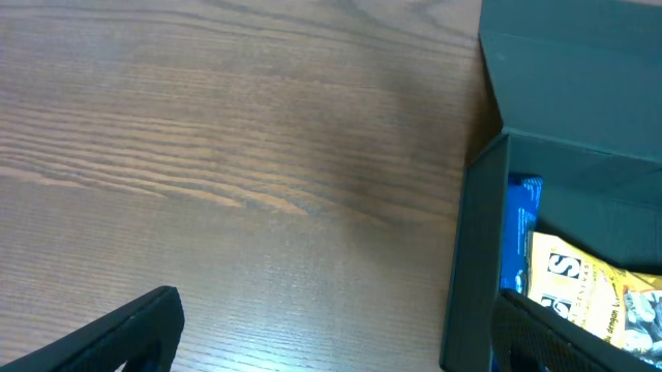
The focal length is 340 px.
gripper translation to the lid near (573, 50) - 10.2 in to the right, 1.9 in up, 12.6 in forward
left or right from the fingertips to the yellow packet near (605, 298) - right
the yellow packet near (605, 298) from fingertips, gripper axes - 8.0 in to the right, 4.3 in down, 4.5 in forward
